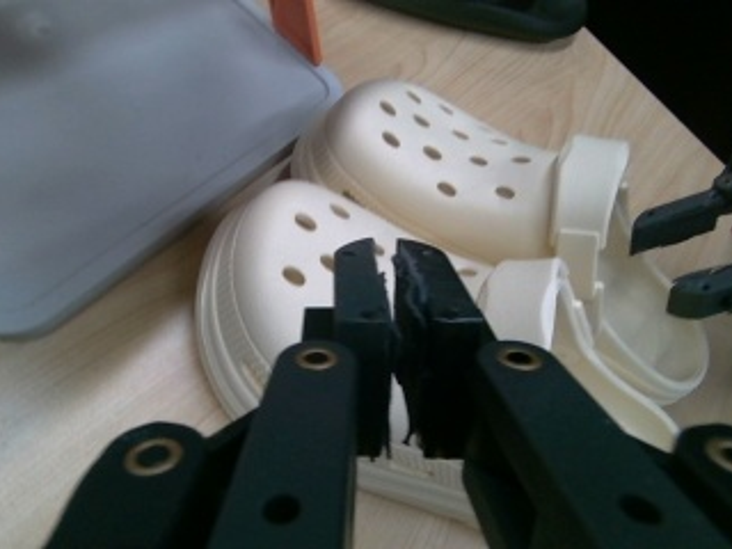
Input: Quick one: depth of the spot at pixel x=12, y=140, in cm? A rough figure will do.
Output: 22
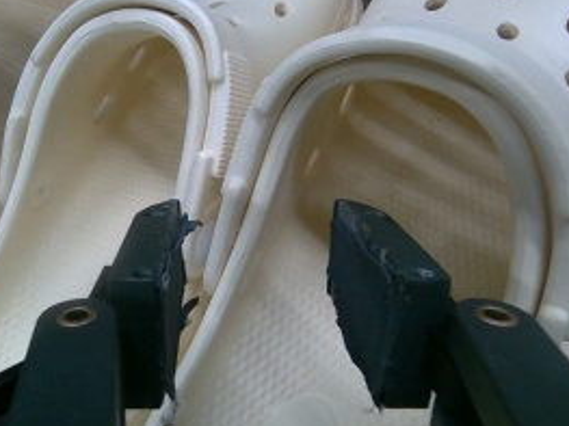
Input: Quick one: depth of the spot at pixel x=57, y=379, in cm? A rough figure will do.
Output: 5
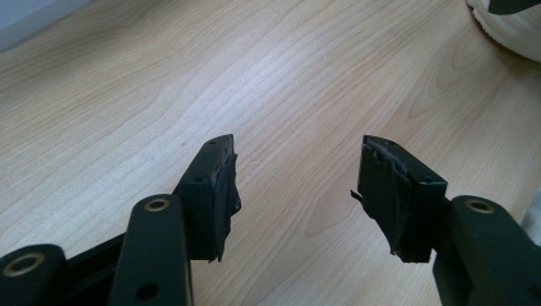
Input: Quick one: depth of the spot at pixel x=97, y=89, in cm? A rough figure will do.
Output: 16
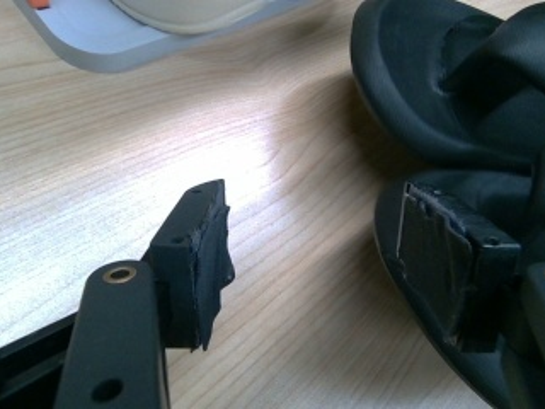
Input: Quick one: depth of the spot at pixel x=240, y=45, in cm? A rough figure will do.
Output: 21
